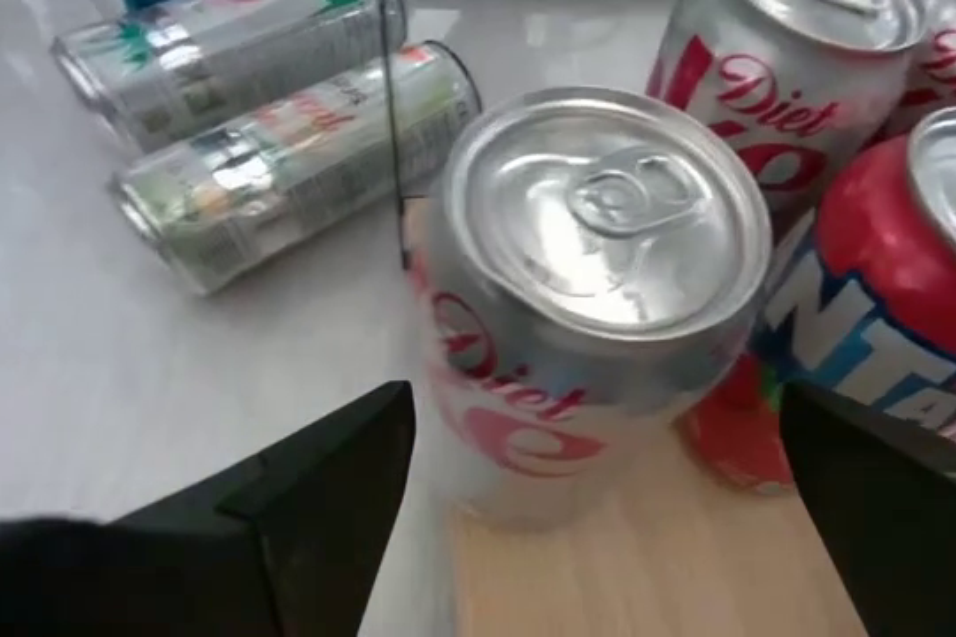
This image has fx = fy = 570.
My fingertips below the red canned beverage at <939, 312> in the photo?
yes
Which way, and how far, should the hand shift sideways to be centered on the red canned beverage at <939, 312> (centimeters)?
right: 6.5 cm
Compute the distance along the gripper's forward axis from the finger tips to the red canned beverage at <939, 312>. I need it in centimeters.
0.7 cm
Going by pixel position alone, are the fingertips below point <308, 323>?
yes
